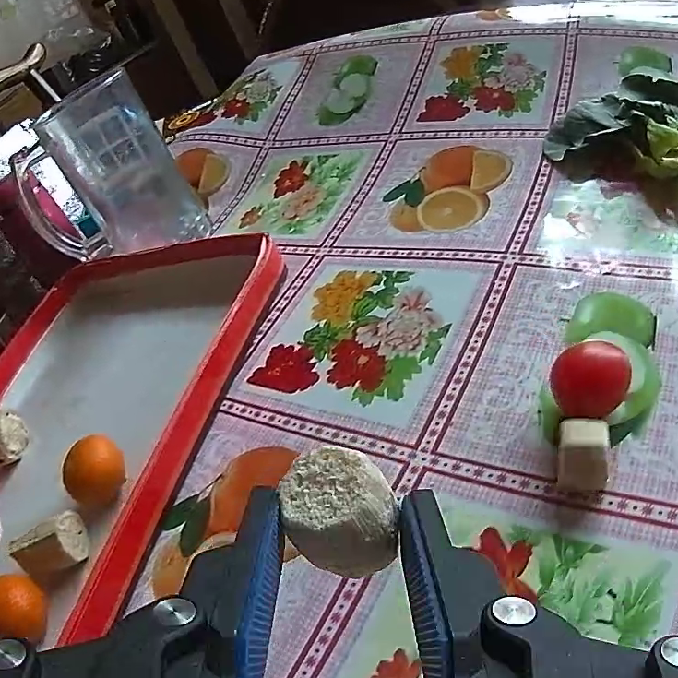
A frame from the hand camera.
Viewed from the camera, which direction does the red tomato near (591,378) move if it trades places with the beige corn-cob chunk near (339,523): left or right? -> Left
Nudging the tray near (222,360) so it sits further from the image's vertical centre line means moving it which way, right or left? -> Left
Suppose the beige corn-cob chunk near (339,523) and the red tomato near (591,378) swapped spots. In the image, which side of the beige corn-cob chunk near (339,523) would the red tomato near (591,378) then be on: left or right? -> Left
